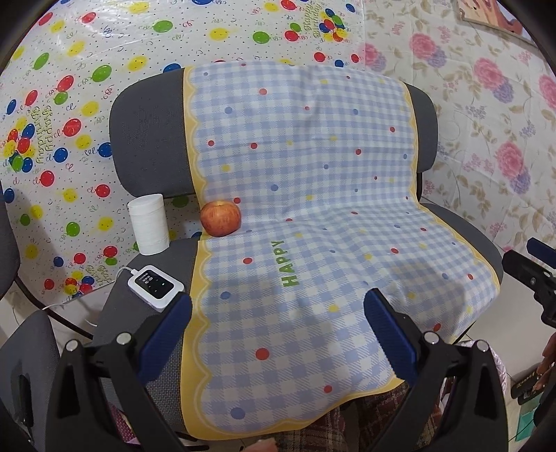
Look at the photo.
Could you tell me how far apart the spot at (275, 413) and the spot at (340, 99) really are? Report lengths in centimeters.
56.0 centimeters

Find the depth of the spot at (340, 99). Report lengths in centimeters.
39.9 centimeters

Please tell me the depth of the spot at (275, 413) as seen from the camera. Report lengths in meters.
0.163 meters

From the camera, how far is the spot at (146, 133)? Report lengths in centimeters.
32.9 centimeters

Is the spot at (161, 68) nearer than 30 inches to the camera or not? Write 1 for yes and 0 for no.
1

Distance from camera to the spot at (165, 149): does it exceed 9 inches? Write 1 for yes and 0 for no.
1

